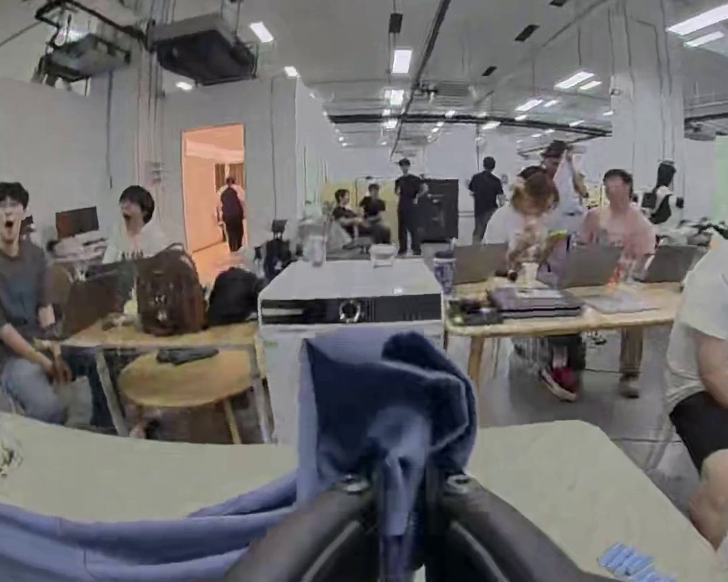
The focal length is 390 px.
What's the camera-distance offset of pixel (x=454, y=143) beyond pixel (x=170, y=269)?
about 19.9 ft
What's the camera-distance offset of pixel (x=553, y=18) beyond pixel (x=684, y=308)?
about 16.5 ft
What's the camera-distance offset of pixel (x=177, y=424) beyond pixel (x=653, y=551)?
about 4.4 ft
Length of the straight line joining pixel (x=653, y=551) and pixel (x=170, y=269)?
about 4.8 ft
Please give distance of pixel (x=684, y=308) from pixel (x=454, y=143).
about 23.3 ft
